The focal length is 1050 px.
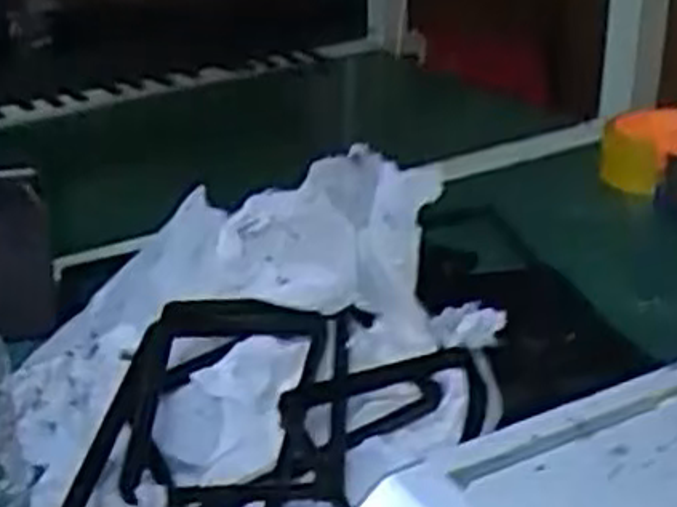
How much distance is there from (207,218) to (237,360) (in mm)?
170

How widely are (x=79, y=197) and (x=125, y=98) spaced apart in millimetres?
181

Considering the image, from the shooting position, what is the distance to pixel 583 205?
101.4 cm

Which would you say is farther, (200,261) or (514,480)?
(200,261)

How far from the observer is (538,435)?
43.3 cm

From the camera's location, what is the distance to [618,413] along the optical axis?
441mm

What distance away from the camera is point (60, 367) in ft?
2.139

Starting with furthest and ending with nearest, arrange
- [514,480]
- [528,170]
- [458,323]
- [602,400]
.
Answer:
[528,170]
[458,323]
[602,400]
[514,480]

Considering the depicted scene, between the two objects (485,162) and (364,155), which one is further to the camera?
(485,162)

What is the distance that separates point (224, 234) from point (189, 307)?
0.193 feet

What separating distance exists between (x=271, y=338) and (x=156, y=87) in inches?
30.53

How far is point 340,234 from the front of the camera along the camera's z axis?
664mm

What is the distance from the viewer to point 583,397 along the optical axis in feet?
1.472

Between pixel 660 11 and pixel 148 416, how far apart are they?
28.18 inches

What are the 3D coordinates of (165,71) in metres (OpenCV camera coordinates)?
(-0.222, -0.235, 1.342)

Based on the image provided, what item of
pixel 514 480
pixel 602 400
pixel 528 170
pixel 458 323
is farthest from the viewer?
pixel 528 170

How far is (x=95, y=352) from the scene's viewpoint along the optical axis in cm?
66.7

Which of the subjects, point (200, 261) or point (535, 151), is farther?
point (535, 151)

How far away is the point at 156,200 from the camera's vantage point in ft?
4.041

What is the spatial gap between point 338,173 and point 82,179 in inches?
27.37

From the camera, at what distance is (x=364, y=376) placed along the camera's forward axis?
1.914ft

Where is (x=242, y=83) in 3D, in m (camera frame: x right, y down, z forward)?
(-0.127, -0.223, 1.385)

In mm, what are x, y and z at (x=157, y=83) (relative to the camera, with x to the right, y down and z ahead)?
(-232, -218, 1340)
